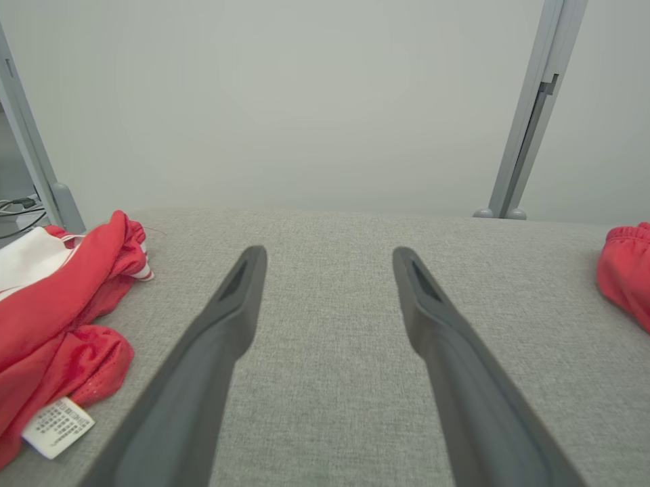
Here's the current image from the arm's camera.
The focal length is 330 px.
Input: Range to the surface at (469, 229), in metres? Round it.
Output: 0.36 m.
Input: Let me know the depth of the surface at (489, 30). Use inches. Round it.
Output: 20 in.
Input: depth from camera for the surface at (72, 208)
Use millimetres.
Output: 816 mm.
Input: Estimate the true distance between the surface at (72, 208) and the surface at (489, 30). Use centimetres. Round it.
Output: 97 cm.
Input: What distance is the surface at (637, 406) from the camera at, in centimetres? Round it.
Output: 18 cm.
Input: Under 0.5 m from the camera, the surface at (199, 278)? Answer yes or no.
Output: Yes.
